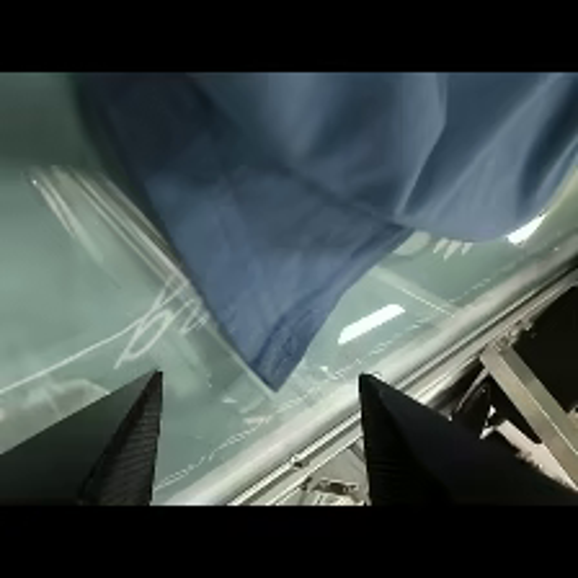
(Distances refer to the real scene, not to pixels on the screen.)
The straight-line distance between the spot at pixel x=522, y=367 and the spot at pixel x=411, y=347 is 7.0 inches.
In the real scene, the spot at pixel x=86, y=161 and the spot at pixel x=202, y=352 are separated by 4.0 inches, point to point.
Seen from the camera, the spot at pixel x=295, y=212 lies at a depth of 7.8 inches.
The depth gap between the spot at pixel x=86, y=161 and the farther spot at pixel x=522, y=367 is 15.4 inches.
From where the picture was taken, the spot at pixel x=179, y=176 is about 6.0 inches away.
